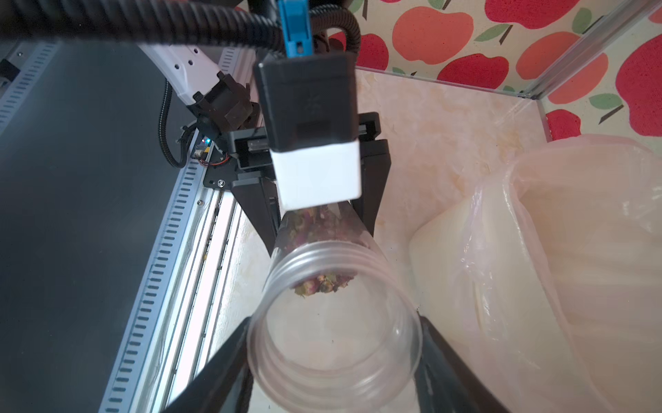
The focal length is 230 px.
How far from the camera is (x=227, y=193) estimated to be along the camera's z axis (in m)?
0.454

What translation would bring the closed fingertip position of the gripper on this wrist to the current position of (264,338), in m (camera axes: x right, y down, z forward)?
(-0.026, -0.002, -0.009)

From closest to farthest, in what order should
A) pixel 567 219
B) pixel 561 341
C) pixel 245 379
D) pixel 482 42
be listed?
pixel 245 379
pixel 561 341
pixel 567 219
pixel 482 42

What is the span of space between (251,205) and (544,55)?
2.622 feet

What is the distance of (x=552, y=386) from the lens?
0.613 ft

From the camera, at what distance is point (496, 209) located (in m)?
0.214

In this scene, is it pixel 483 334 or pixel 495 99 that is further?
pixel 495 99

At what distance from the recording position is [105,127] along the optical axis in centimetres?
47.3

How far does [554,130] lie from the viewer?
0.619 m

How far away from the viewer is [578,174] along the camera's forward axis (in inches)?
9.24

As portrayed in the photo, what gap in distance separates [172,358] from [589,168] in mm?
586

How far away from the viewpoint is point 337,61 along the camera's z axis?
0.069m

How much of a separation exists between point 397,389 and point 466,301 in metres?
0.182

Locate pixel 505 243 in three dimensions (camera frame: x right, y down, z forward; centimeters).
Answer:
(15.3, 3.6, 20.4)

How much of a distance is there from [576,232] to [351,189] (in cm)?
37.8

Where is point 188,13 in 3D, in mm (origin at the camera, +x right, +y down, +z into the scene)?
(-38, -46, 61)

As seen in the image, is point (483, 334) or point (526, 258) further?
point (483, 334)

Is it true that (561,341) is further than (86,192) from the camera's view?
No

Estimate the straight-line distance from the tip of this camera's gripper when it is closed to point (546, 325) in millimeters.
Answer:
192

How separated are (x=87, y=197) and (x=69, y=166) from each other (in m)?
0.075

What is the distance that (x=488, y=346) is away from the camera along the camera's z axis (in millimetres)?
222

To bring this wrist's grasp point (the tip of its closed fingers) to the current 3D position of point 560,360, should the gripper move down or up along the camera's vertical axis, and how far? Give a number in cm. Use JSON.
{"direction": "down", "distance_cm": 6.5}

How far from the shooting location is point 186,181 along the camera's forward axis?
453 millimetres

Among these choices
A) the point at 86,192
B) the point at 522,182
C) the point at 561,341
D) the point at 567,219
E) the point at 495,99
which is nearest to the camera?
the point at 561,341

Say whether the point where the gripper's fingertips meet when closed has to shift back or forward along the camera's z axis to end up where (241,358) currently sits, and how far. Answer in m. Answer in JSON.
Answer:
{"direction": "back", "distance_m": 0.018}

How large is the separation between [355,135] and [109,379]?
0.510 metres

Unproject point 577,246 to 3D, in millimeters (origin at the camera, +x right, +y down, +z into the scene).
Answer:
(325, 59, 307)
